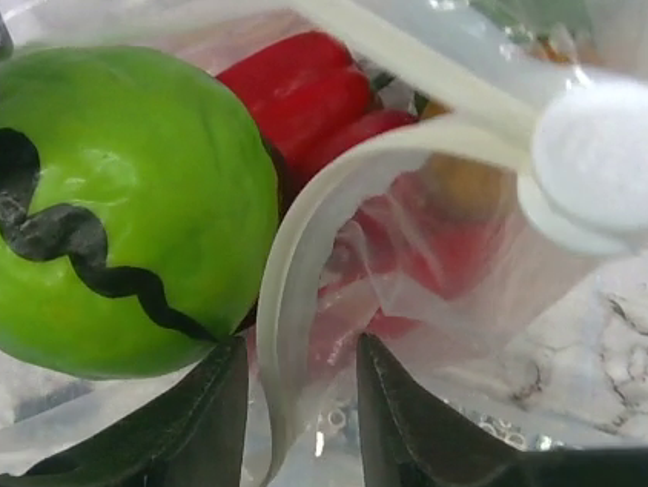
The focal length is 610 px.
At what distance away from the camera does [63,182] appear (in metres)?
0.116

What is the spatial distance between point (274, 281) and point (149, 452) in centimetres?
7.0

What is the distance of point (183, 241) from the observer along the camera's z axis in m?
0.128

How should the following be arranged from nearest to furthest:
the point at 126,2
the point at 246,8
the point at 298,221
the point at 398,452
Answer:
the point at 398,452 → the point at 298,221 → the point at 246,8 → the point at 126,2

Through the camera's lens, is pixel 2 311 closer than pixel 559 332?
Yes

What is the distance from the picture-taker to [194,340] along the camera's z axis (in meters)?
0.139

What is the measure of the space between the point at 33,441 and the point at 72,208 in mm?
360

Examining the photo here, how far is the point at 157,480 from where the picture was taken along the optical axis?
68 millimetres

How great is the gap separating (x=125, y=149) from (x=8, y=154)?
2.2cm

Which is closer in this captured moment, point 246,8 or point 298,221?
point 298,221

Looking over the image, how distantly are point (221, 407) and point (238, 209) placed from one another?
2.09 inches

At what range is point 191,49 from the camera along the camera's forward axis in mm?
347

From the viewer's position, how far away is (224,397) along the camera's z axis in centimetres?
10.2

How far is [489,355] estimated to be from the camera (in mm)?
266

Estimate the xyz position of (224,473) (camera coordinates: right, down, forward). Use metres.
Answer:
(-0.016, 0.038, 0.098)

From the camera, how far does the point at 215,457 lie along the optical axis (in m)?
0.091

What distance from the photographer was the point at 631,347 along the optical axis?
24.0 centimetres

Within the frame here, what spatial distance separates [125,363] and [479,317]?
16.8cm

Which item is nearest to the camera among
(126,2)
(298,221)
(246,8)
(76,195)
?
(76,195)

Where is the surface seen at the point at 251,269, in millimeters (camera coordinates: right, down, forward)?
(-17, 6, 143)

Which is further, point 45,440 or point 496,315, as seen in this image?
point 45,440

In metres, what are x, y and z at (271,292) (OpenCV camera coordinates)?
(-0.013, 0.012, 0.147)

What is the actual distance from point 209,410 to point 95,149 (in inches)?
2.22
